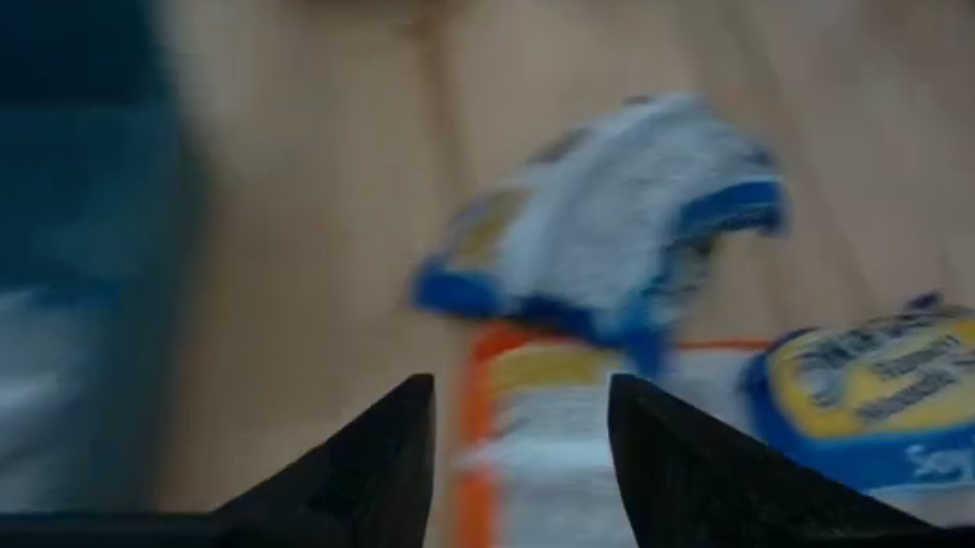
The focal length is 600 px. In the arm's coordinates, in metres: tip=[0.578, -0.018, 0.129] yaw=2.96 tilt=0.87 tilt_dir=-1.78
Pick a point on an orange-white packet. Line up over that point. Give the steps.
Orange-white packet: at (533, 517)
Spot straight below the gripper: (502, 509)
Offset right in the image ~ 0.010 m
Offset up in the image ~ -0.002 m
Image right, in the arm's axes = (cos(yaw), sin(yaw)) = (cos(2.96), sin(2.96)) = (-0.984, 0.181)
Image up, in the arm's axes = (-sin(yaw), cos(yaw)) = (-0.181, -0.984)
Move = offset right * image right + offset up * image up = 0.010 * (-0.984, 0.181) + (-0.002) * (-0.181, -0.984) = (-0.009, 0.004) m
Target = tip + move = (0.578, -0.018) + (-0.009, 0.004) = (0.569, -0.014) m
Distance to move = sqrt((-0.009)**2 + 0.004**2) = 0.010 m
Lined up before the move (within 0.02 m)? 0.010 < 0.02, so yes
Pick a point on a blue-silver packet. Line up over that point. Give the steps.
Blue-silver packet: at (623, 224)
Spot straight below the gripper: (502, 509)
Offset right in the image ~ 0.039 m
Offset up in the image ~ 0.085 m
Image right, in the arm's axes = (cos(yaw), sin(yaw)) = (cos(2.96), sin(2.96)) = (-0.984, 0.181)
Image up, in the arm's axes = (-sin(yaw), cos(yaw)) = (-0.181, -0.984)
Move = offset right * image right + offset up * image up = 0.039 * (-0.984, 0.181) + 0.085 * (-0.181, -0.984) = (-0.054, -0.077) m
Target = tip + move = (0.578, -0.018) + (-0.054, -0.077) = (0.524, -0.095) m
Distance to move = sqrt((-0.054)**2 + (-0.077)**2) = 0.094 m
Lined up before the move (within 0.02 m)? 0.094 >= 0.02, so no
